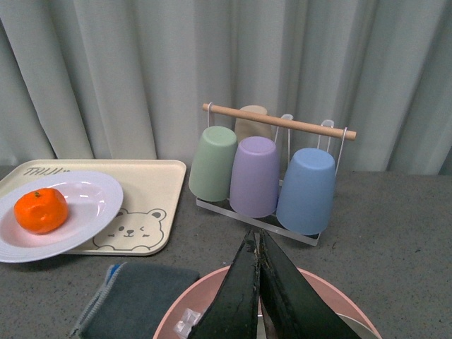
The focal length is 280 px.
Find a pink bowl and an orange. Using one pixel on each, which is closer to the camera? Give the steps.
Pink bowl: pixel (196, 298), depth ≈ 27.7 cm
Orange: pixel (41, 211), depth ≈ 44.5 cm
Compare the depths: 27.7 < 44.5
Closer: pink bowl
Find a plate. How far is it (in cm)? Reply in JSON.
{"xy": [93, 194], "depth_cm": 54.1}
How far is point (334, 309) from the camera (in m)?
0.271
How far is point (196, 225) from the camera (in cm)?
49.3
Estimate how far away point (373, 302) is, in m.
0.370
